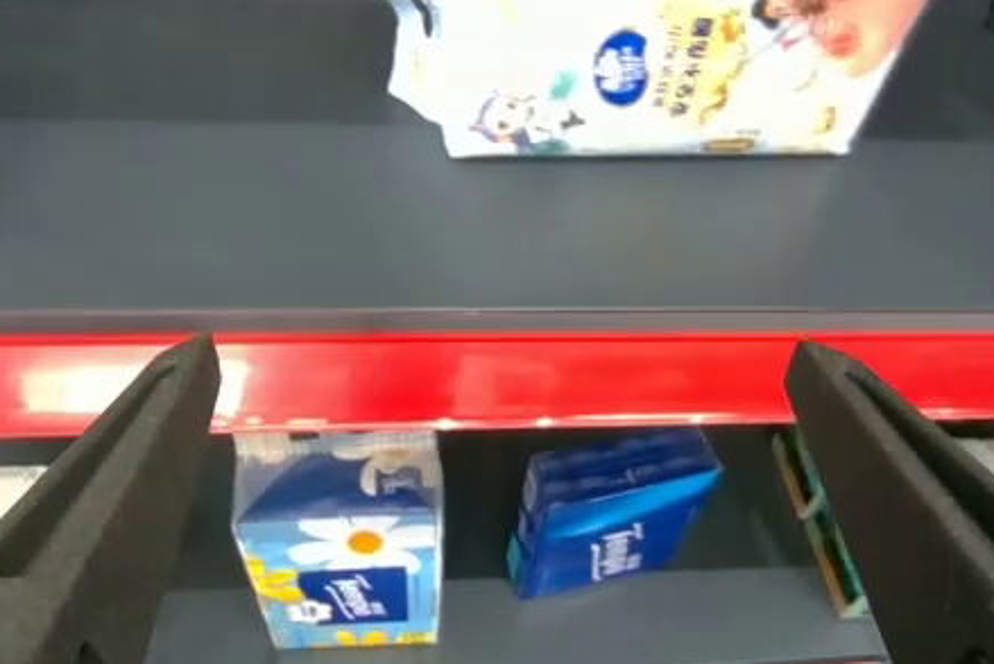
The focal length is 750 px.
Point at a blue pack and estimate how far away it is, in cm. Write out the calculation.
Location: (614, 513)
Opposite edges: (518, 530), (715, 488)
Apparent size = √((715 − 518)² + (530 − 488)²) = 201 px
Physical size ≈ 16.1 cm
Distance = focal length × physical size / apparent size = 750 × 16.1 / 201 = 60.1 cm
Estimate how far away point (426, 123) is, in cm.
39.3
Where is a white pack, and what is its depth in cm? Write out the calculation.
Location: (650, 71)
Opposite edges: (392, 69), (890, 69)
Apparent size = 890 − 392 = 498 px
Physical size ≈ 24.3 cm
Distance = focal length × physical size / apparent size = 750 × 24.3 / 498 = 36.6 cm
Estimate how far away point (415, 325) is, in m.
0.294
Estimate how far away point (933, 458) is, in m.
0.099
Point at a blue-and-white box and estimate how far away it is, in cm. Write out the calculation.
Location: (338, 535)
Opposite edges: (236, 542), (440, 538)
Apparent size = √((440 − 236)² + (542 − 538)²) = 204 px
Physical size ≈ 13.6 cm
Distance = focal length × physical size / apparent size = 750 × 13.6 / 204 = 50.0 cm
